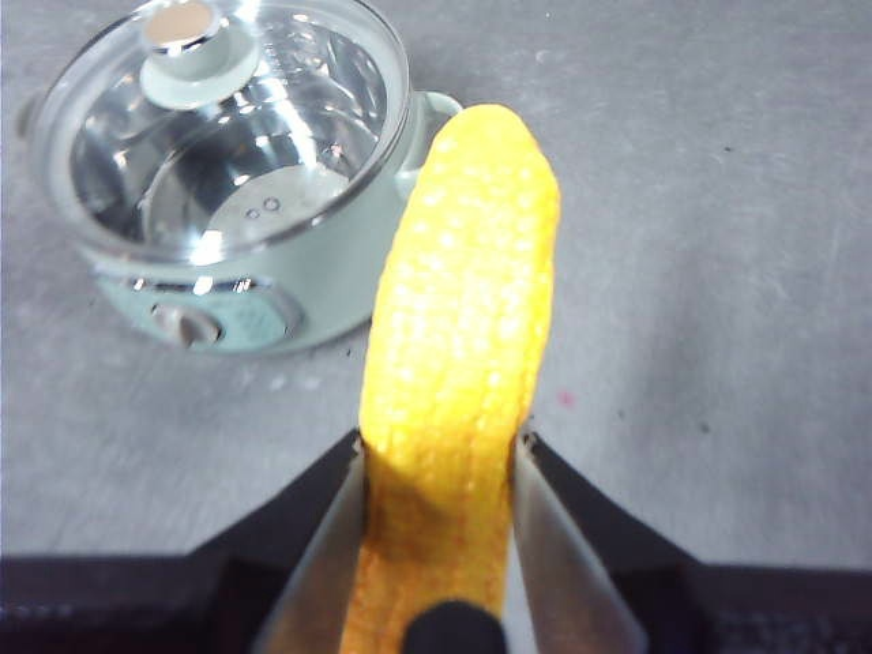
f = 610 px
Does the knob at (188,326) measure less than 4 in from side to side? Yes.
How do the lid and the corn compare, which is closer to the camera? The corn.
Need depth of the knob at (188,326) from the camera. Approximately 14.6 in.
